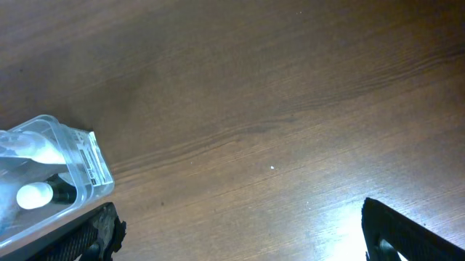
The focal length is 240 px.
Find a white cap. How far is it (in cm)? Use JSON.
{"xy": [34, 195], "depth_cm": 28.1}
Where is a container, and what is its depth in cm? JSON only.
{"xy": [83, 167], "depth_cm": 32.7}
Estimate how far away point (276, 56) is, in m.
0.41
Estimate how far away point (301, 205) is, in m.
0.38
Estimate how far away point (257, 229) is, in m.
0.38
